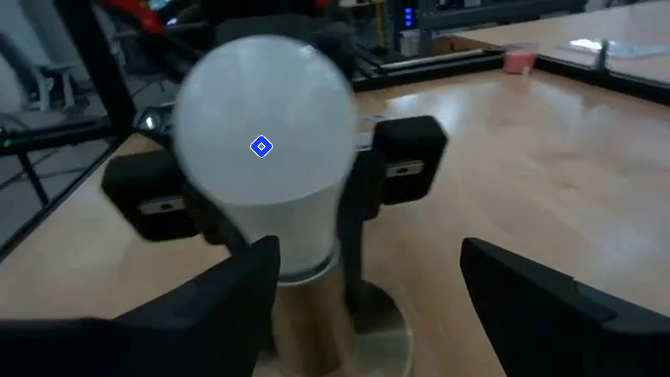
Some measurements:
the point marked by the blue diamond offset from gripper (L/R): Left 3.3 cm.
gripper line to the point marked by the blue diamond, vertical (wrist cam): Up 3.2 cm.
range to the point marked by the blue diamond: 10.2 cm.
